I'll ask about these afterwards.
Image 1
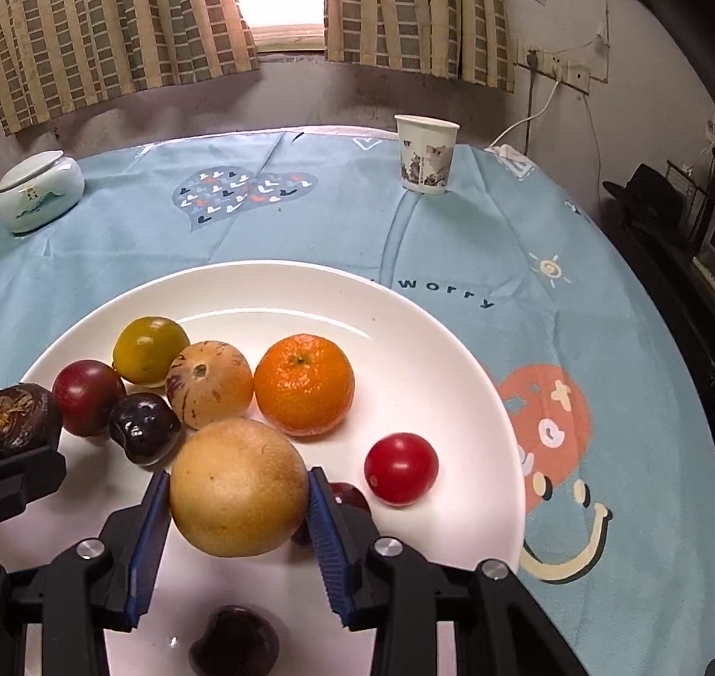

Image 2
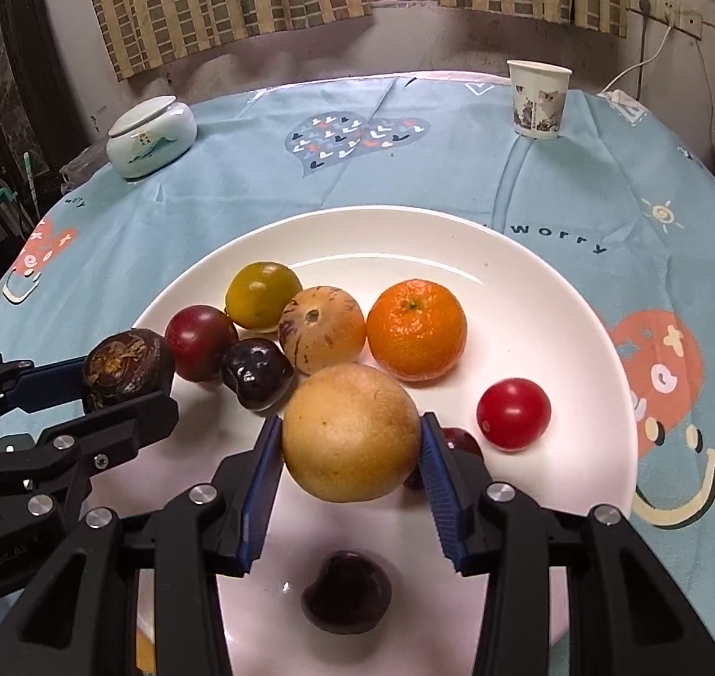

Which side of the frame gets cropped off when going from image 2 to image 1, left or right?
left
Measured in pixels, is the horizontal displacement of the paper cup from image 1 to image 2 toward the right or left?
right
